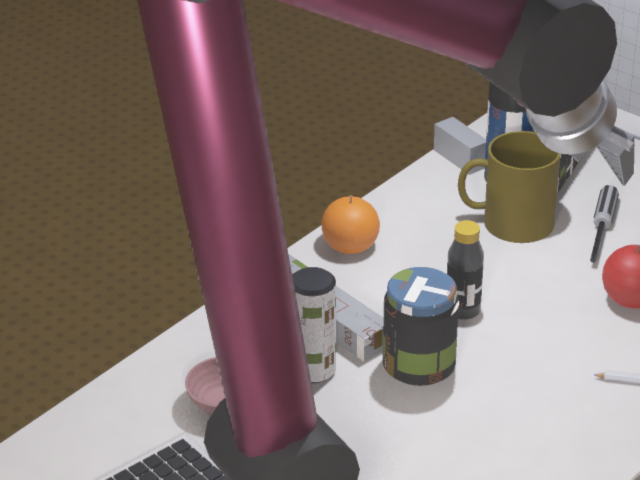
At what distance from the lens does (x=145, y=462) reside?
1.934 m

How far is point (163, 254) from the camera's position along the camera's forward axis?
3314 mm

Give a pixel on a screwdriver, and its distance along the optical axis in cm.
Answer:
(604, 215), 230.2 cm

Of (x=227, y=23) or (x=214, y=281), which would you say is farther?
(x=214, y=281)

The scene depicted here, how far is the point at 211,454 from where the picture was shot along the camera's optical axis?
1.776 meters

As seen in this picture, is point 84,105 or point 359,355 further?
point 84,105

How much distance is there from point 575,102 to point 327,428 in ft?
1.319

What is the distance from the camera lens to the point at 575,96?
1586 mm

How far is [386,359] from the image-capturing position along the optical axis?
6.775 ft

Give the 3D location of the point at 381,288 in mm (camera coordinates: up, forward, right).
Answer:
(-60, 2215, 76)

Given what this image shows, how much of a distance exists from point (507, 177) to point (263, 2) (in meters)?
1.970

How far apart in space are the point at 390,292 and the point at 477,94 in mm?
1818

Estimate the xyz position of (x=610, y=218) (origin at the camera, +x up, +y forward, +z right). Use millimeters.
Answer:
(28, 2305, 375)

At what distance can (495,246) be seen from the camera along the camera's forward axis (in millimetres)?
2287

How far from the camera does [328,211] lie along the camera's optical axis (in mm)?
2251

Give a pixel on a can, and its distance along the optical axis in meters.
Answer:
[317,319], 2.009 meters

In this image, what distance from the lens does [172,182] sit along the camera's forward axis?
3.510 m

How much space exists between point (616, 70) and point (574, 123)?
2.731 ft

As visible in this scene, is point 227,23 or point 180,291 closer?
point 227,23
